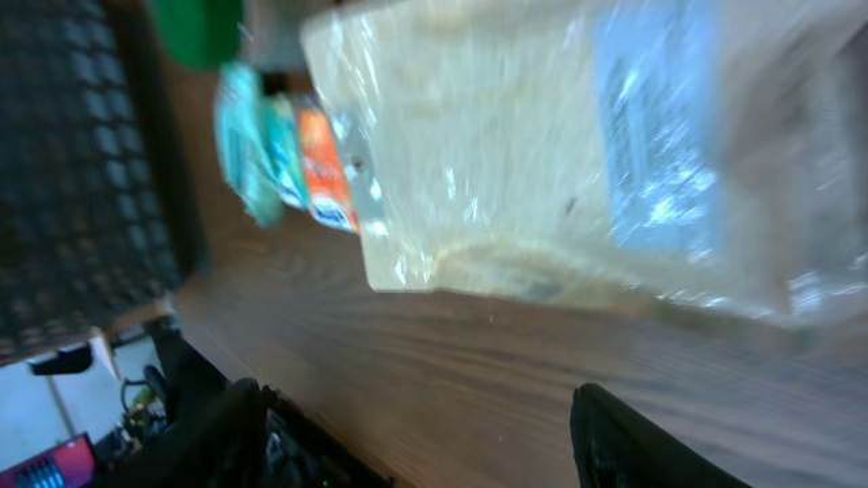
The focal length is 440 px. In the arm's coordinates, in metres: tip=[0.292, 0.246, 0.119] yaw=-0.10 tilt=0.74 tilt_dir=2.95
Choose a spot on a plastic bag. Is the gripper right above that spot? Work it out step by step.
Plastic bag: at (613, 157)
Where the gripper would land: (626, 255)
Offset right in the image ~ -0.009 m
Offset up in the image ~ 0.038 m
Image right, in the arm's axes = (cos(yaw), sin(yaw)) = (cos(-0.10), sin(-0.10)) = (0.995, -0.100)
Image up, in the arm's axes = (-sin(yaw), cos(yaw)) = (0.100, 0.995)
Move = offset right * image right + offset up * image up = -0.009 * (0.995, -0.100) + 0.038 * (0.100, 0.995) = (-0.005, 0.039) m
New position = tip + move = (0.292, 0.246) + (-0.005, 0.039) = (0.287, 0.285) m
Length of the move = sqrt((-0.005)**2 + 0.039**2) = 0.039 m
Lined up (within 0.02 m)? 0.039 >= 0.02, so no
